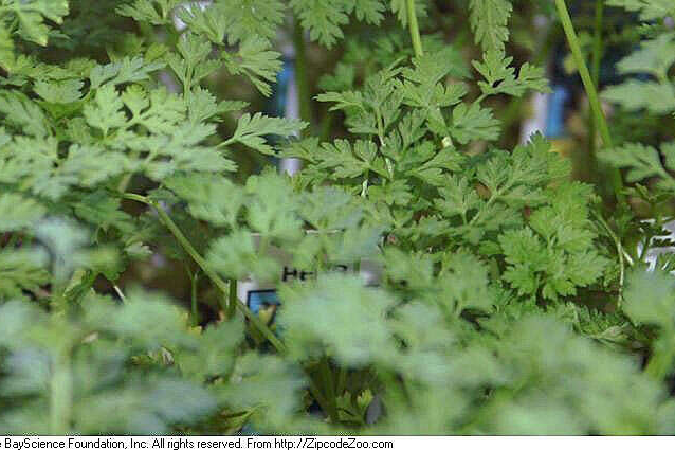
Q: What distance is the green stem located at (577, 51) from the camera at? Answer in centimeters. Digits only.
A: 48.1
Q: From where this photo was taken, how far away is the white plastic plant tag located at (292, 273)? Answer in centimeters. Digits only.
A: 50.3
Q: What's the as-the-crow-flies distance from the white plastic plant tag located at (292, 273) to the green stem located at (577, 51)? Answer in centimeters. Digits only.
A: 12.5
